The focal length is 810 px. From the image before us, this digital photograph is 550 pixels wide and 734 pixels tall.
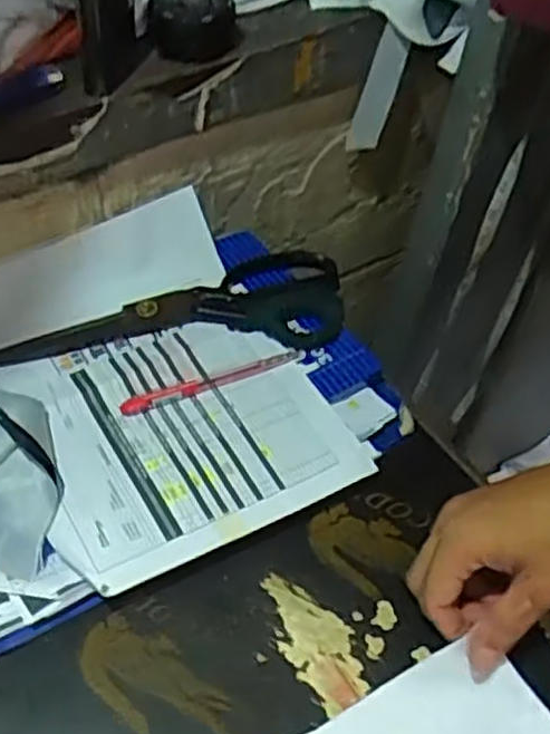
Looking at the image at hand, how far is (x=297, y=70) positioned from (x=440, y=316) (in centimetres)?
27.5

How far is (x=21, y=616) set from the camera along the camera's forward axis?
1.519 feet

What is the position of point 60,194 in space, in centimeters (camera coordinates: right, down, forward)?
(-15.3, -11.6, 57.7)

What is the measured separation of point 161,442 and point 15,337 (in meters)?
0.145

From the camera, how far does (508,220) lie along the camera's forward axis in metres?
0.742

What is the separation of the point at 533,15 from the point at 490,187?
16.6 centimetres

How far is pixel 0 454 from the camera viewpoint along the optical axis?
0.516 m

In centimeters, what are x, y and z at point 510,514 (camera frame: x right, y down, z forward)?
(12.8, 8.5, 45.8)

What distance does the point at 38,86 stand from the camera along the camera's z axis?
542 mm

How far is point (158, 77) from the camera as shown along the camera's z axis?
1.851ft

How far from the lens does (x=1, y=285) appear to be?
59.3 cm

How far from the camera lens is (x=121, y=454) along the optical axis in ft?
1.760

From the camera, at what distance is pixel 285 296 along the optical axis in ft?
2.075

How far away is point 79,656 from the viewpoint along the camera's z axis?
0.461 metres

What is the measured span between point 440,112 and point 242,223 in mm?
182

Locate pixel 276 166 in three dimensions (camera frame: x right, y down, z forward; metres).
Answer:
(-0.004, -0.155, 0.695)

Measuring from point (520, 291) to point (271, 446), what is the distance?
16.77 inches
